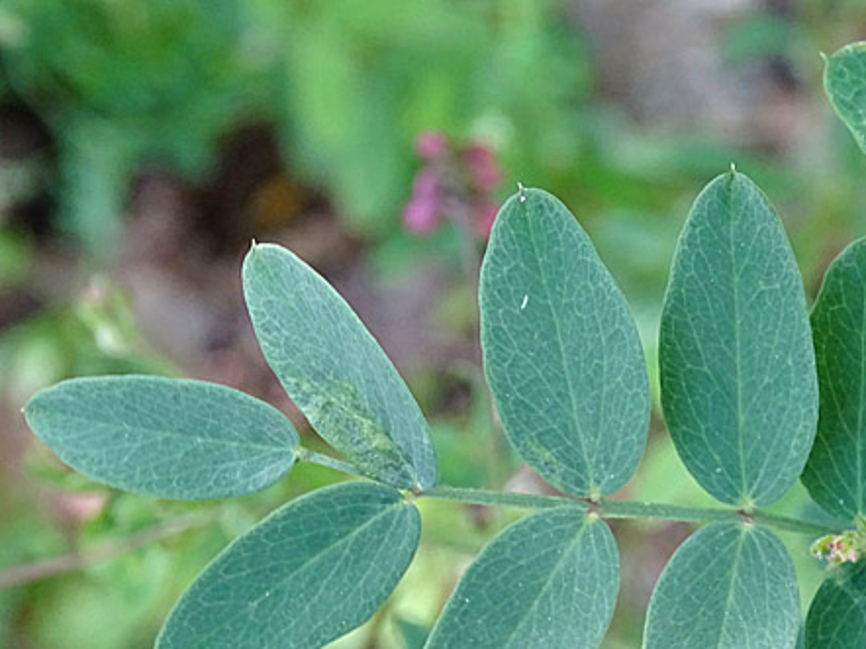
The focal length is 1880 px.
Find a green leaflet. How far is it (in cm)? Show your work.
Pixel: (739, 348)
Opposite edges: (727, 175), (747, 504)
Span in pixels = sqrt((747 - 727)**2 + (504 - 175)**2) = 330 px
True span ~ 2.1 cm
Depth = focal length * true span / span in pixels = 1880 * 2.1 / 330 = 12.0 cm
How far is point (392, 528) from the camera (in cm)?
12.6
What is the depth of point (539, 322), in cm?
12.2
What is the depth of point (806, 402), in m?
0.12
